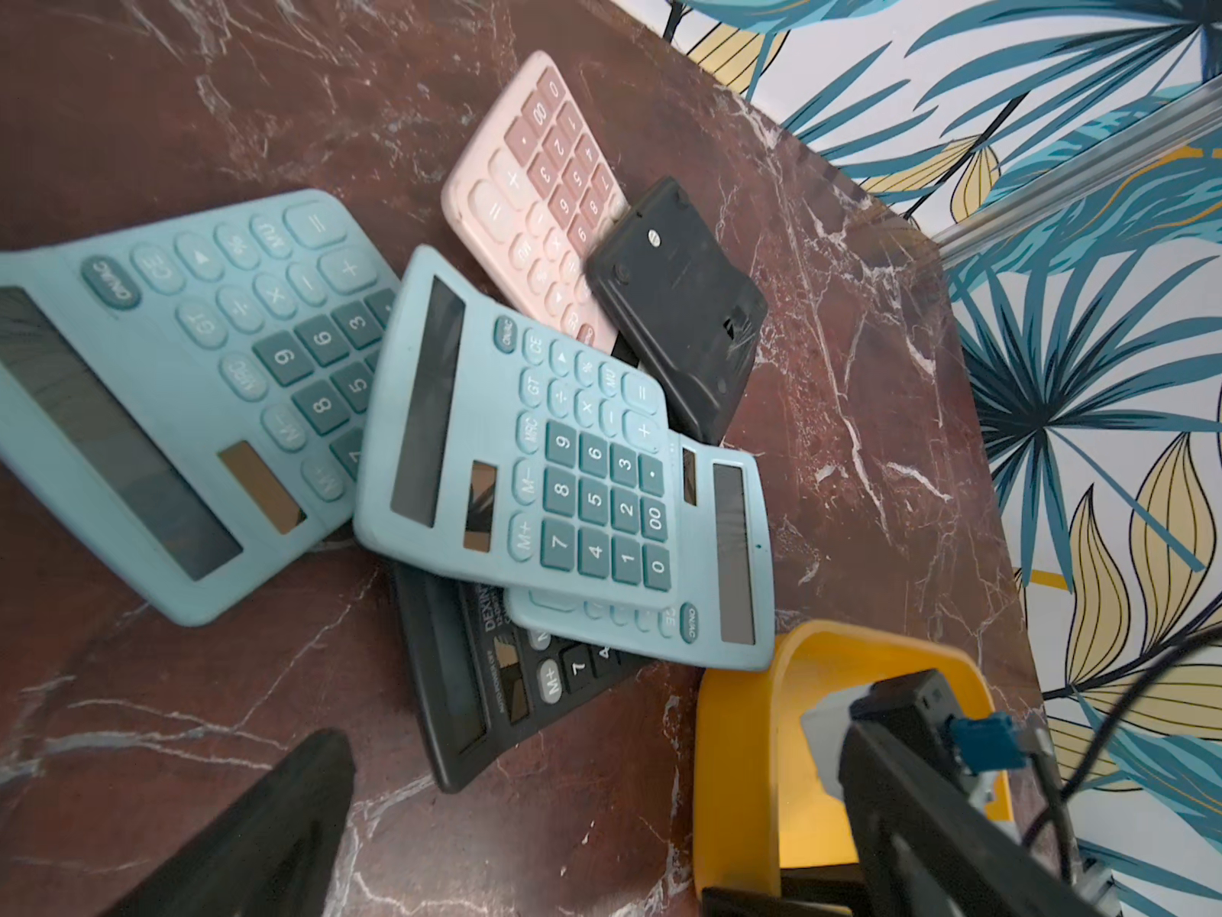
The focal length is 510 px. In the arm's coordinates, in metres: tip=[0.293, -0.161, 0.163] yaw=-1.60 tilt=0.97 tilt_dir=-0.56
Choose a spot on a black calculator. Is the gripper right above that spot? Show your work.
Black calculator: pixel (466, 691)
Where the gripper would land: (410, 698)
Error right in the picture ~ 0.024 m
Error up in the picture ~ 0.001 m
Picture right, in the arm's axes = (cos(yaw), sin(yaw)) = (cos(-1.60), sin(-1.60)) = (-0.029, -1.000)
Picture up, in the arm's axes = (-sin(yaw), cos(yaw)) = (1.000, -0.029)
Move = error right * picture right + error up * picture up = 0.024 * (-0.029, -1.000) + 0.001 * (1.000, -0.029) = (0.000, -0.024) m
Target = tip + move = (0.293, -0.161) + (0.000, -0.024) = (0.293, -0.185) m
Distance to move = sqrt(0.000**2 + (-0.024)**2) = 0.024 m
Lined up (within 0.02 m)? 0.024 >= 0.02, so no
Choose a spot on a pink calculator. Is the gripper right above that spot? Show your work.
Pink calculator: pixel (538, 182)
Where the gripper would land: (410, 698)
Error right in the picture ~ 0.031 m
Error up in the picture ~ 0.215 m
Picture right, in the arm's axes = (cos(yaw), sin(yaw)) = (cos(-1.60), sin(-1.60)) = (-0.029, -1.000)
Picture up, in the arm's axes = (-sin(yaw), cos(yaw)) = (1.000, -0.029)
Move = error right * picture right + error up * picture up = 0.031 * (-0.029, -1.000) + 0.215 * (1.000, -0.029) = (0.214, -0.037) m
Target = tip + move = (0.293, -0.161) + (0.214, -0.037) = (0.507, -0.198) m
Distance to move = sqrt(0.214**2 + (-0.037)**2) = 0.217 m
Lined up (within 0.02 m)? 0.217 >= 0.02, so no
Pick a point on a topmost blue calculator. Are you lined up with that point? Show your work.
Topmost blue calculator: pixel (538, 453)
Where the gripper would land: (410, 698)
Error right in the picture ~ 0.038 m
Error up in the picture ~ 0.088 m
Picture right, in the arm's axes = (cos(yaw), sin(yaw)) = (cos(-1.60), sin(-1.60)) = (-0.029, -1.000)
Picture up, in the arm's axes = (-sin(yaw), cos(yaw)) = (1.000, -0.029)
Move = error right * picture right + error up * picture up = 0.038 * (-0.029, -1.000) + 0.088 * (1.000, -0.029) = (0.087, -0.041) m
Target = tip + move = (0.293, -0.161) + (0.087, -0.041) = (0.380, -0.202) m
Distance to move = sqrt(0.087**2 + (-0.041)**2) = 0.096 m
Lined up (within 0.02 m)? 0.096 >= 0.02, so no
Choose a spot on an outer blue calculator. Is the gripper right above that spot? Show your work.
Outer blue calculator: pixel (140, 380)
Where the gripper would land: (410, 698)
Error right in the picture ~ -0.093 m
Error up in the picture ~ 0.093 m
Picture right, in the arm's axes = (cos(yaw), sin(yaw)) = (cos(-1.60), sin(-1.60)) = (-0.029, -1.000)
Picture up, in the arm's axes = (-sin(yaw), cos(yaw)) = (1.000, -0.029)
Move = error right * picture right + error up * picture up = -0.093 * (-0.029, -1.000) + 0.093 * (1.000, -0.029) = (0.096, 0.090) m
Target = tip + move = (0.293, -0.161) + (0.096, 0.090) = (0.389, -0.071) m
Distance to move = sqrt(0.096**2 + 0.090**2) = 0.132 m
Lined up (within 0.02 m)? 0.132 >= 0.02, so no
